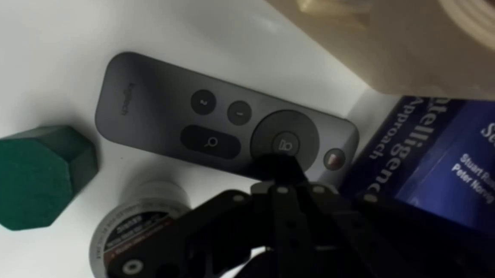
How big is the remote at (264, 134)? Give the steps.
Physical span ≈ 14.3 cm
Edges: (100, 91), (353, 158)
Span in pixels = √((353 − 100)² + (158 − 91)²) = 262 px
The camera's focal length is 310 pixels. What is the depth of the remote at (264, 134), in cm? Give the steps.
Distance from the camera = focal length × physical span ÷ span in pixels = 310 × 14.3 ÷ 262 = 16.9 cm
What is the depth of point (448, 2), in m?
0.088
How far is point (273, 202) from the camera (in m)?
0.117
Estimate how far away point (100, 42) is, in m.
0.157
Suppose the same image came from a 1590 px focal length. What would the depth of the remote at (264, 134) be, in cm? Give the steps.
Distance from the camera = focal length × physical span ÷ span in pixels = 1590 × 14.3 ÷ 262 = 86.8 cm
